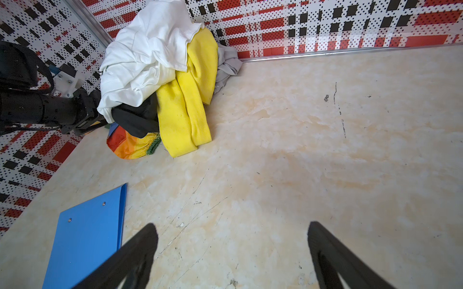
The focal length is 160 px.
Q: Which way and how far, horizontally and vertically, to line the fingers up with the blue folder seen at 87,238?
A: 0.297 meters to the left, 0.229 meters down.
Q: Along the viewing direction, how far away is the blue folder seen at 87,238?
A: 0.333 meters.
